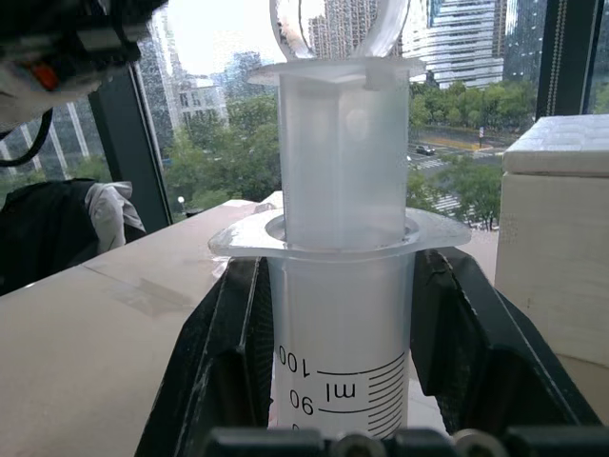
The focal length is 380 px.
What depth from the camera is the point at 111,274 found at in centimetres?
58.3

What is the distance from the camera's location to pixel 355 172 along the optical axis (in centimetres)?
7.5

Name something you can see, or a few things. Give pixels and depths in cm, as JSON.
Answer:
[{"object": "barrel", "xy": [341, 306], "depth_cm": 7.9}]

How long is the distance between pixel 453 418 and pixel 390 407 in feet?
0.07

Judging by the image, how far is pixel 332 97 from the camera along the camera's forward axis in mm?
72

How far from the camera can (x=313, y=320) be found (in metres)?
0.08

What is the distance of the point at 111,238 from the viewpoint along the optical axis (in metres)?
0.98

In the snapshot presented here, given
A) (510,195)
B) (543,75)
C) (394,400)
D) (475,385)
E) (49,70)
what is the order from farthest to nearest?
(543,75), (510,195), (49,70), (394,400), (475,385)

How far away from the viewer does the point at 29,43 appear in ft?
0.51

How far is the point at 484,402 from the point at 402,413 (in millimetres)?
35

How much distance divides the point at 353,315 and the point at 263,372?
0.071 feet

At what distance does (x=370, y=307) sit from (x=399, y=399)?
1.12 inches

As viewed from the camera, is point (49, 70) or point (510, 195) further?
point (510, 195)

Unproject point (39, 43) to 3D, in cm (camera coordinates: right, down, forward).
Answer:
(-10.8, -7.7, 15.7)

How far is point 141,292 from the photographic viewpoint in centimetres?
51.4

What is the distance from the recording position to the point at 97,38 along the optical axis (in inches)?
6.78

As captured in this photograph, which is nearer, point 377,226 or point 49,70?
point 377,226

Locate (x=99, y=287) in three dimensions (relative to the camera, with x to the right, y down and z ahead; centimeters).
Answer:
(-29.0, 8.6, 54.9)
